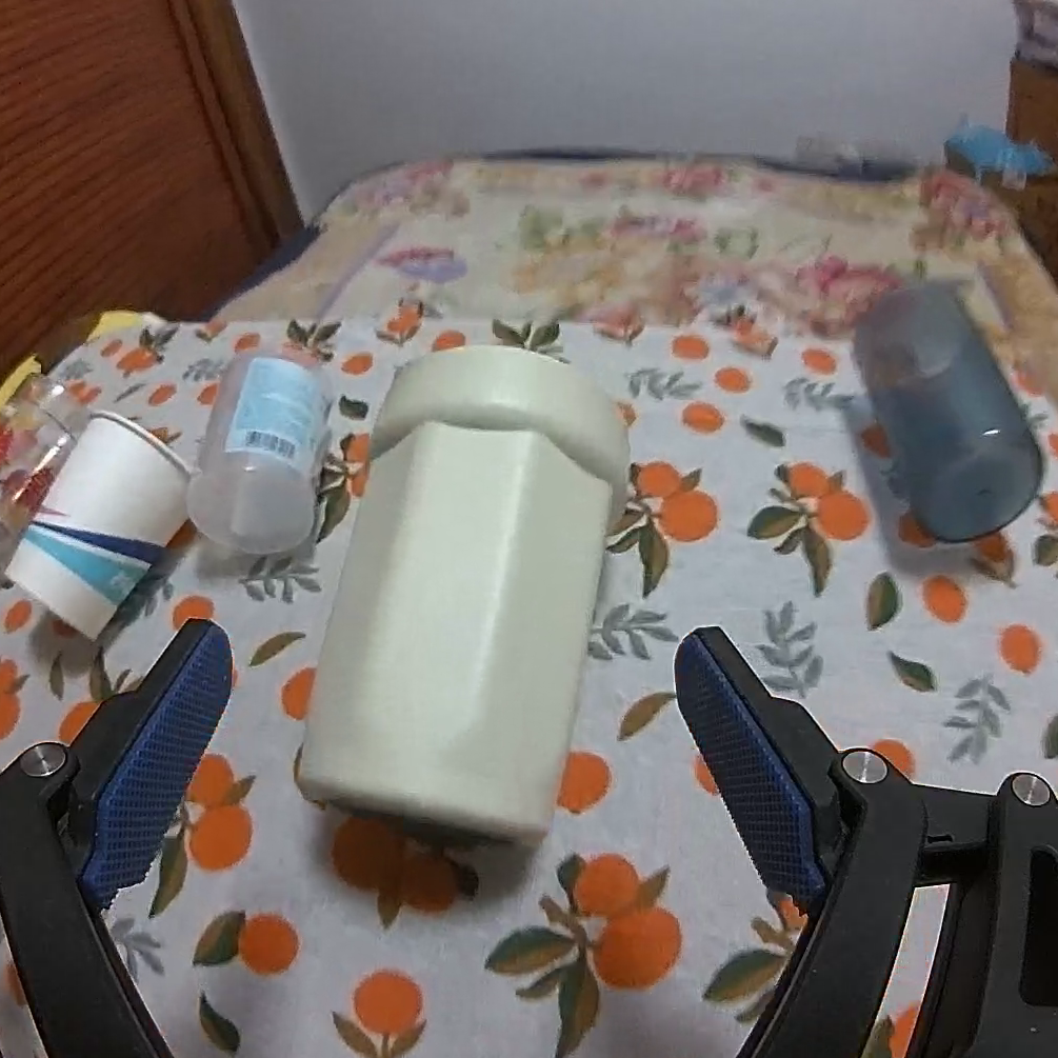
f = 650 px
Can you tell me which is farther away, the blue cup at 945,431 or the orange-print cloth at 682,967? the blue cup
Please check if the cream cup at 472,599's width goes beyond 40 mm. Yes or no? yes
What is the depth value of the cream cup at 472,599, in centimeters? 15.5 cm
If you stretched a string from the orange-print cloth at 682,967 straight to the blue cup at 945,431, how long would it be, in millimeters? 200 mm
